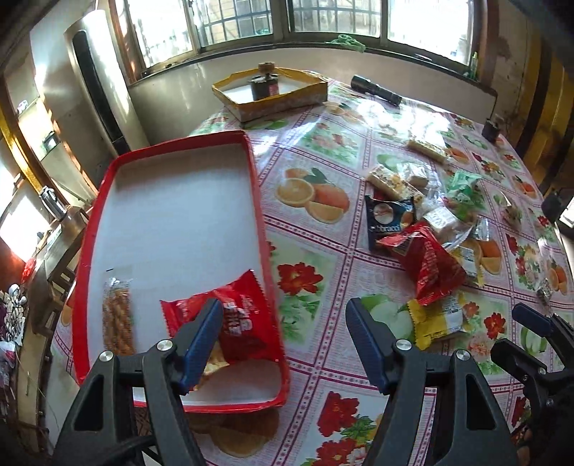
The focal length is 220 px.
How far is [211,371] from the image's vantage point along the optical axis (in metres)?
0.126

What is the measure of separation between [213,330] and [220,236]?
0.124 metres

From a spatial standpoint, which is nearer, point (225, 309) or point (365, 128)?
point (225, 309)

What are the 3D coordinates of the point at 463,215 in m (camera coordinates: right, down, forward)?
(0.234, -0.036, 0.218)

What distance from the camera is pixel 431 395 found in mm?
127

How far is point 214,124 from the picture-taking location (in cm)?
34.8

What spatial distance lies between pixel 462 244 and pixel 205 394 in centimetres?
32.2

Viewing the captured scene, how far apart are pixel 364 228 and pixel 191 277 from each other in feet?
0.615

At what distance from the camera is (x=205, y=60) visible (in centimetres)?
101.6

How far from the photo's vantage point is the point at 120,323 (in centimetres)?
14.8

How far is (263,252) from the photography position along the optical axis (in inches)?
7.04

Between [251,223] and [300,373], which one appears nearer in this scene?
[300,373]

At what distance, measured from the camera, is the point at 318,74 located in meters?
0.517

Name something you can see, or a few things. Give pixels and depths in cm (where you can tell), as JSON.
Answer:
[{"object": "yellow box", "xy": [272, 95]}, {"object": "red tray", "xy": [255, 200], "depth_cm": 20.5}, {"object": "glossy fruit-print tablecloth", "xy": [312, 172], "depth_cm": 26.9}, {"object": "red foil packet", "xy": [238, 321], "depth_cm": 14.6}, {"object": "black torch", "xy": [375, 89], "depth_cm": 46.5}, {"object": "dark blue packet", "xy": [389, 218], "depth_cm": 22.0}]

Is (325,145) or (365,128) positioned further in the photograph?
(365,128)

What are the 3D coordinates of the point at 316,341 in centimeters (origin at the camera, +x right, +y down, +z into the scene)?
(2.8, 8.4, 17.4)

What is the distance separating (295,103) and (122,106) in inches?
65.30

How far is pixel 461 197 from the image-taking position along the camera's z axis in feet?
0.756
